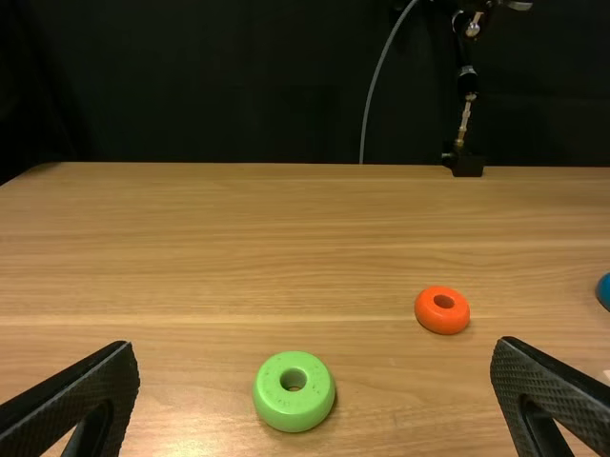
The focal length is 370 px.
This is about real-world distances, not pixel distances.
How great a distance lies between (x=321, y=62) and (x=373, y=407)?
553mm

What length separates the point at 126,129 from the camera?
2.189 ft

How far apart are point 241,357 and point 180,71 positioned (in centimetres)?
52.5

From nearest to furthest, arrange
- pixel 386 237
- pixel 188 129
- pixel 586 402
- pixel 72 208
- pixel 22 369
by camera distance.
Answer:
1. pixel 586 402
2. pixel 22 369
3. pixel 386 237
4. pixel 72 208
5. pixel 188 129

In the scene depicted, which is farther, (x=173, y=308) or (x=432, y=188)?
(x=432, y=188)

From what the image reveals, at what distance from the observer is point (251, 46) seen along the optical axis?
60.8 cm

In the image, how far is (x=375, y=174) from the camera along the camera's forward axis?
57.8 cm

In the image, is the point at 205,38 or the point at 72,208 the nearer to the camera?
the point at 72,208

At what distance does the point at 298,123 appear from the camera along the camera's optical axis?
2.218 ft

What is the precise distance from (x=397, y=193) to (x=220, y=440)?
0.391 meters

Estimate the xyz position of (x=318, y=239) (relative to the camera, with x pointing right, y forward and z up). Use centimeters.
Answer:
(1.2, 41.6, -1.4)

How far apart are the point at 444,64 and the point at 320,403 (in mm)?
602

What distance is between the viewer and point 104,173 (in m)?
0.557

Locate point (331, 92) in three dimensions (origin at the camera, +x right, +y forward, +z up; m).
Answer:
(0.040, 0.652, 0.235)

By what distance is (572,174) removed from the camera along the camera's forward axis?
602mm

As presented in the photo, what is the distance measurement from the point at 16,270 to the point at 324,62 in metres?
0.521

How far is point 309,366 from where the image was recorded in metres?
0.244

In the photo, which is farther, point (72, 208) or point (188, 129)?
point (188, 129)

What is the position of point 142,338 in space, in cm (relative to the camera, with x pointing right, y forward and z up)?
(-12.8, 28.7, -8.7)

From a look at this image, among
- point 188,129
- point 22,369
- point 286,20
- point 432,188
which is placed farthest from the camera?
point 188,129

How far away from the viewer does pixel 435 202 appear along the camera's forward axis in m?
0.501

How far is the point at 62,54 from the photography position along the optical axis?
60.2 centimetres
